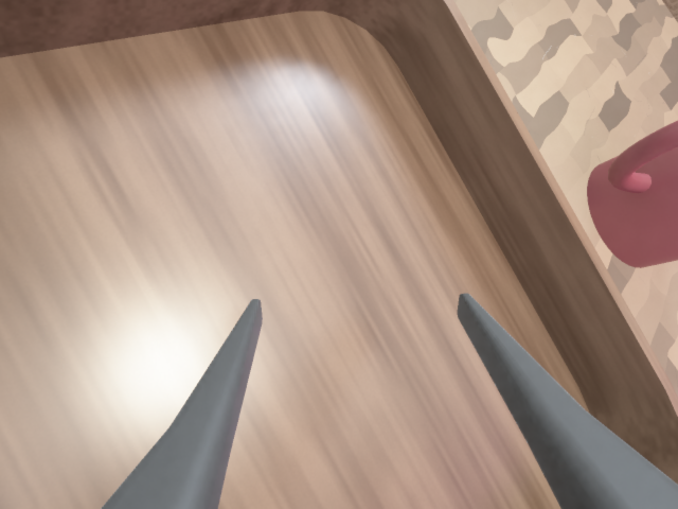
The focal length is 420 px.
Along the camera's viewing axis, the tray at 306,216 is 15 cm out.
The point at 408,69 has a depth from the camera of 19 cm.
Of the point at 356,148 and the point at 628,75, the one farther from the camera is the point at 628,75.
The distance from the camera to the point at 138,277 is 12 cm.
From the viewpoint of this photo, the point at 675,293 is 25 cm away.
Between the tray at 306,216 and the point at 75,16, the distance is 9 cm.
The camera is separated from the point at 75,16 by 12 cm.
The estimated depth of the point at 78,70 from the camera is 13 cm.
